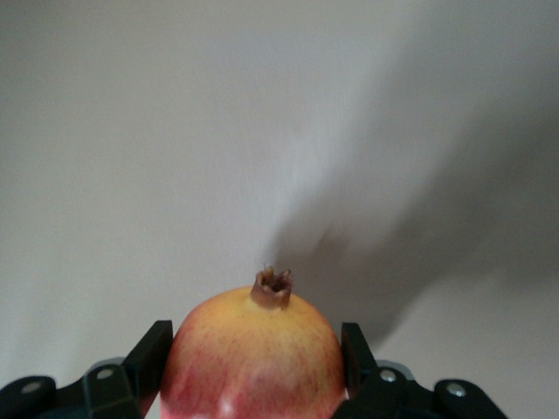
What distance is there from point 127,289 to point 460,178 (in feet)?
0.797

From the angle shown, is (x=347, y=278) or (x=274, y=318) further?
(x=347, y=278)

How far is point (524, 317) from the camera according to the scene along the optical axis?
17.3 centimetres

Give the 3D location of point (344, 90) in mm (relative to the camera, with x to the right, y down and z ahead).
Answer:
(33, -64, 179)

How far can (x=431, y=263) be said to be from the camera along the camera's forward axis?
183 mm

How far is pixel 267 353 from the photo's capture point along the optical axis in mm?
119

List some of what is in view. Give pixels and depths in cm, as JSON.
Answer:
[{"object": "fruit", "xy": [253, 358], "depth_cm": 11.8}]

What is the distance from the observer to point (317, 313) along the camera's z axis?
0.145 m

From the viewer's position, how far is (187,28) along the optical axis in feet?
0.659

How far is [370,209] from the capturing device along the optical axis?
7.39 inches

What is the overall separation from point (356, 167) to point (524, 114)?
0.263ft

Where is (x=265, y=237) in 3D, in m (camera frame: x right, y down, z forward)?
(-0.010, 0.017, 0.213)

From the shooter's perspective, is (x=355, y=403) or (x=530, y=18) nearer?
(x=355, y=403)

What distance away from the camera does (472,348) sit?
0.607 ft

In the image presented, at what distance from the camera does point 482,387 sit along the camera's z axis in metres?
0.187

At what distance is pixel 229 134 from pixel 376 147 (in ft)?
0.288

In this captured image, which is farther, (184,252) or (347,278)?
(184,252)
